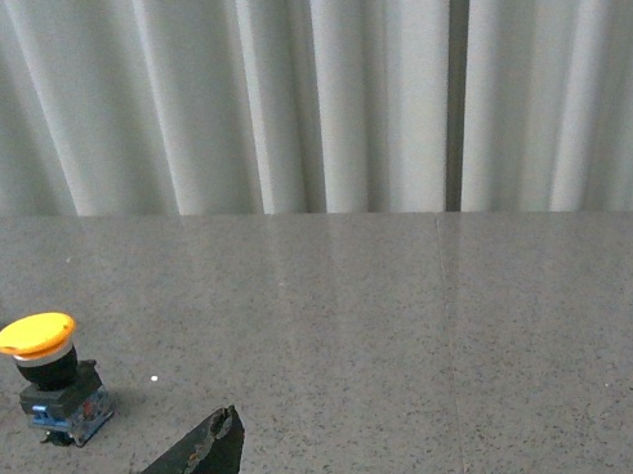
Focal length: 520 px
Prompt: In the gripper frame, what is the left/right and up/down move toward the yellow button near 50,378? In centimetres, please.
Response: Shift 20.7 cm to the left and 11.5 cm down.

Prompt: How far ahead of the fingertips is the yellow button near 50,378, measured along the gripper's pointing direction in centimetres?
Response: 15.8 cm in the pointing direction.

